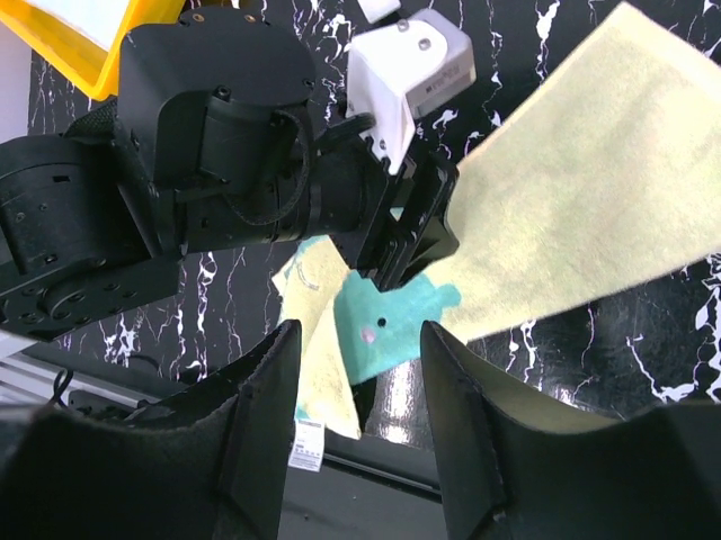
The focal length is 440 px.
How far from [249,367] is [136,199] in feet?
0.459

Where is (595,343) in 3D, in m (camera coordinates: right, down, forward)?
(0.170, 0.051, 0.324)

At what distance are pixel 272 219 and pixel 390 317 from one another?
0.607 feet

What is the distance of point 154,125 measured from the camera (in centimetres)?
15.6

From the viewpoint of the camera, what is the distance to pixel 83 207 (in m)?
0.180

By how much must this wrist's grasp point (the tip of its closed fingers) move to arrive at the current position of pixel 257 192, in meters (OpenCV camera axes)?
(-0.052, -0.060, 0.070)

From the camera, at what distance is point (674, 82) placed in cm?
29.9

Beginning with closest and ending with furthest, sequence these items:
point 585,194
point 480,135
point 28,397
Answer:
point 585,194
point 480,135
point 28,397

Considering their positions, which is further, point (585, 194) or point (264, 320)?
point (264, 320)

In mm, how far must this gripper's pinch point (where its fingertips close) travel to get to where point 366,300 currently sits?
249

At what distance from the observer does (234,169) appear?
0.187 meters

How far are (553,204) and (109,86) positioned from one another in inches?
18.84

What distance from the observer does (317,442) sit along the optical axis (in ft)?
1.351

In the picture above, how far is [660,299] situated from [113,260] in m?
0.336

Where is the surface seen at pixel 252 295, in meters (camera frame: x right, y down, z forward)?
(-0.118, 0.022, 0.465)

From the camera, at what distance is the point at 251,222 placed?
0.225 metres

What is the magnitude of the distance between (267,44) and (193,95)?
1.65 inches

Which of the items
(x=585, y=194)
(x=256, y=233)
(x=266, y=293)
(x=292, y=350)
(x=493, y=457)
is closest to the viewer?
(x=493, y=457)

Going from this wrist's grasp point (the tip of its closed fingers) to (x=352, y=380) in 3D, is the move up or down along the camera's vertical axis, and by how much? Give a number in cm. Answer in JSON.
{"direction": "down", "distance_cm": 7.8}

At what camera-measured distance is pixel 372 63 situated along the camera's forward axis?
0.208 meters

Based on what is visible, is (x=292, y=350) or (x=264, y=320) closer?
(x=292, y=350)

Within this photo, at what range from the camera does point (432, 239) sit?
0.301m

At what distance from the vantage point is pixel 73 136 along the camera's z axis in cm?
20.4

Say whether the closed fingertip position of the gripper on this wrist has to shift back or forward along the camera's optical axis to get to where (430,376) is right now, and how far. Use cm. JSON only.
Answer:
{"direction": "back", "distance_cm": 2.0}

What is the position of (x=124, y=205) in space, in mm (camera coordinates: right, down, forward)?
(-109, -31, 198)

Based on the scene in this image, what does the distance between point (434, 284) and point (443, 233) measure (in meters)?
0.078

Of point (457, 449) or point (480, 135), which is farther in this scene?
point (480, 135)
